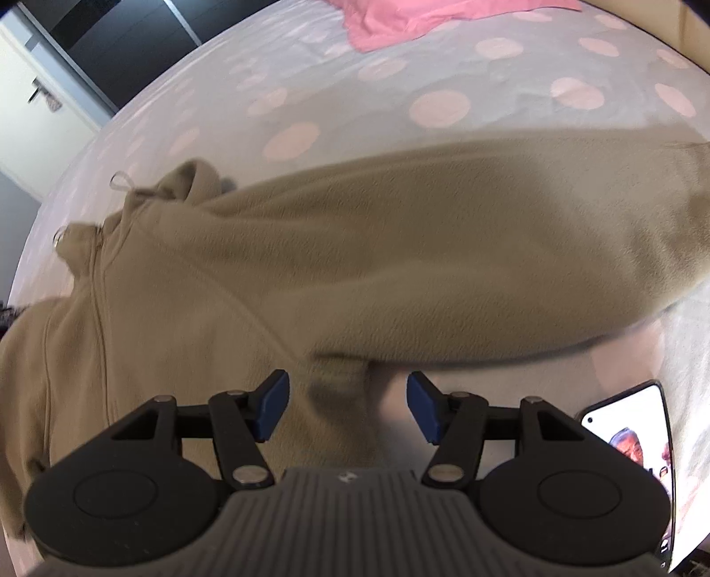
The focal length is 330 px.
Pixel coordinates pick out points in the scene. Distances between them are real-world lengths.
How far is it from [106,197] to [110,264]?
17.97 inches

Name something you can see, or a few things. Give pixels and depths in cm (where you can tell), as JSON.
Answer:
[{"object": "lit smartphone", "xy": [634, 452]}, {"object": "tan fleece zip-up hooded jacket", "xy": [355, 266], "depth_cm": 22.6}, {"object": "pink pillow", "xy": [435, 17]}]

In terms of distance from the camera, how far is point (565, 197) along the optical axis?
20.2cm

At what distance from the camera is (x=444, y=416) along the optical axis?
9.0 cm

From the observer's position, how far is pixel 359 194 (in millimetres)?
242

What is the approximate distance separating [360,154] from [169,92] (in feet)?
2.77

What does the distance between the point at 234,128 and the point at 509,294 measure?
48.0cm

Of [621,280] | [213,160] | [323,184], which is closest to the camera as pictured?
[621,280]

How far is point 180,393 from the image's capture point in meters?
0.22

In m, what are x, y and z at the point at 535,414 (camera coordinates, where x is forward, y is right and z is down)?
(0.077, 0.050, 0.032)

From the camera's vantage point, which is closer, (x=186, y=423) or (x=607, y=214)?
(x=186, y=423)

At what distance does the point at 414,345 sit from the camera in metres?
0.18

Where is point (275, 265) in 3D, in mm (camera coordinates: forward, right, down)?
(236, -55, -24)

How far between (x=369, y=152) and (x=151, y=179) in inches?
16.69

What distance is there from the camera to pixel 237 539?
39 millimetres

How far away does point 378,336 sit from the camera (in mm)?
185

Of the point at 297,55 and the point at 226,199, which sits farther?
the point at 297,55

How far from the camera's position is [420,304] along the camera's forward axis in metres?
0.18
